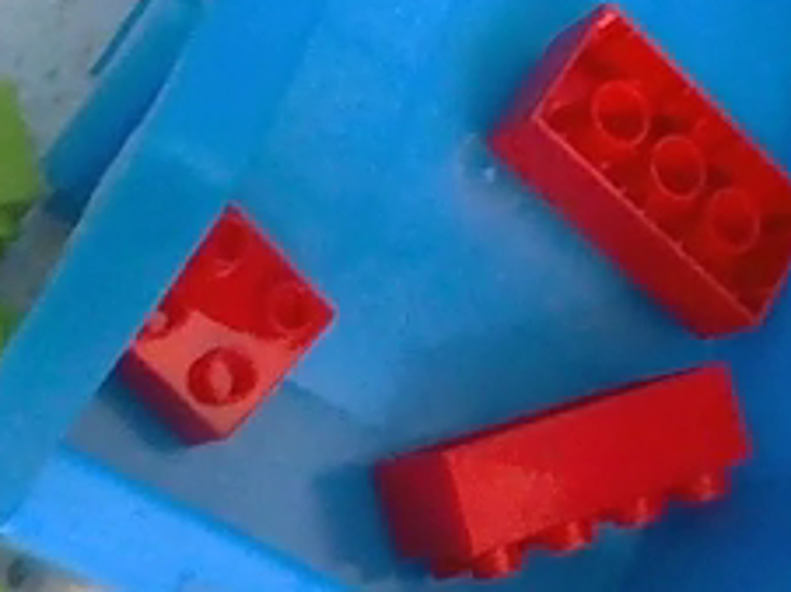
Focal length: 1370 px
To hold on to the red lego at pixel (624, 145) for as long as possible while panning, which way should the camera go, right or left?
right
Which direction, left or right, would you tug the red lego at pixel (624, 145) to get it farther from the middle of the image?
right
